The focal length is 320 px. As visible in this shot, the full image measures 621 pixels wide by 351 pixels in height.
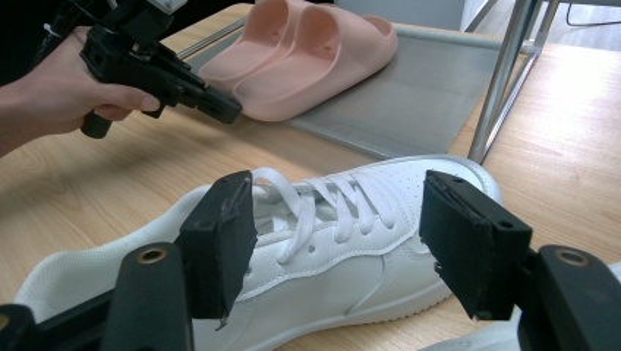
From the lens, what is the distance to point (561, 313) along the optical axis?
0.054 meters

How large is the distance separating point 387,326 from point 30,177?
411mm

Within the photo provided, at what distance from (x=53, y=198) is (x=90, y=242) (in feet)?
0.303

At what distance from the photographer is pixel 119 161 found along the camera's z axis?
0.356 metres

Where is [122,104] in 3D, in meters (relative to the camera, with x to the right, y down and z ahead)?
(-0.161, -0.061, 0.272)

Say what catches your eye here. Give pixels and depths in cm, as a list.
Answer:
- rack leg [500,79]: 19.0 cm
- laced sneaker [330,212]: 17.5 cm

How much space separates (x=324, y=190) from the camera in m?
0.177

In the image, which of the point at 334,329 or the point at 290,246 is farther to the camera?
the point at 334,329

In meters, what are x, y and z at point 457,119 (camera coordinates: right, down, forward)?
(0.151, -0.057, 0.325)

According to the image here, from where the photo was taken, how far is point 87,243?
280mm

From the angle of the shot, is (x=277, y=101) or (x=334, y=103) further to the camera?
(x=334, y=103)

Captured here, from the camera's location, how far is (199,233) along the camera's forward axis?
68 millimetres

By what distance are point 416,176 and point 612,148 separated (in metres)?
0.207

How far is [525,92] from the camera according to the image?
0.342m

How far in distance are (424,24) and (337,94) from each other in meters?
1.558

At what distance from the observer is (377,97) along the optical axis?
37.0 centimetres

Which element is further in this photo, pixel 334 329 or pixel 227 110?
pixel 227 110

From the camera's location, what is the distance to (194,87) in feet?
0.998
